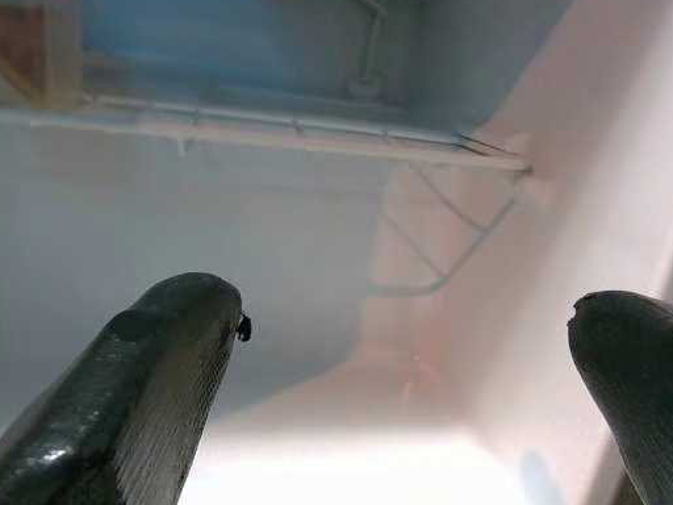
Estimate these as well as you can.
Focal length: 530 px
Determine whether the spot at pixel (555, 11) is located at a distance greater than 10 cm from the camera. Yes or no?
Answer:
Yes.
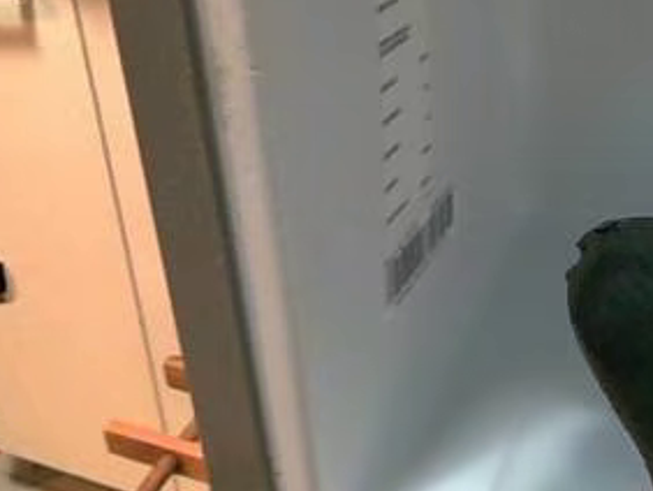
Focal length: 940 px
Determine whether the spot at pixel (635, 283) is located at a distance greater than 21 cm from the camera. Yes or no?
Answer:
No.
